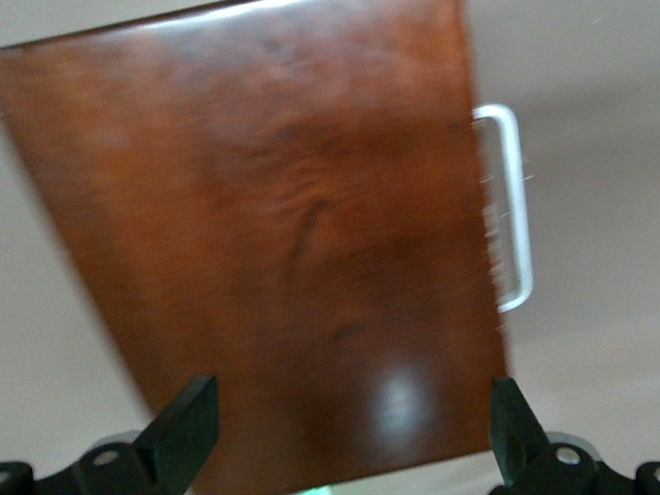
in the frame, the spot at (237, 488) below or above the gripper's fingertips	below
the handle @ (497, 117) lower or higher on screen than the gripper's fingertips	higher
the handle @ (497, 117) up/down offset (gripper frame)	up: 13.2 cm
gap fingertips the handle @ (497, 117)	36.7 cm
